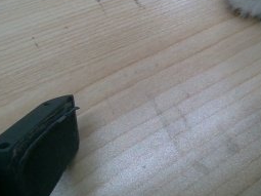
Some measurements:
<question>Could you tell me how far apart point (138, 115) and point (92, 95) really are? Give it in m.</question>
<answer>0.026 meters</answer>
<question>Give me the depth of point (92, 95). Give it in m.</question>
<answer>0.114 meters</answer>
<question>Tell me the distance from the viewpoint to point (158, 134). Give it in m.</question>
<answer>0.101 meters</answer>
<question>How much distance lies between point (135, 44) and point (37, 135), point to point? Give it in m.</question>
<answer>0.075 meters</answer>
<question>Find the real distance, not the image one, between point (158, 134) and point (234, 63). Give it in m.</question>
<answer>0.056 meters</answer>
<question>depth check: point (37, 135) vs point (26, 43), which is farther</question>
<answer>point (26, 43)</answer>
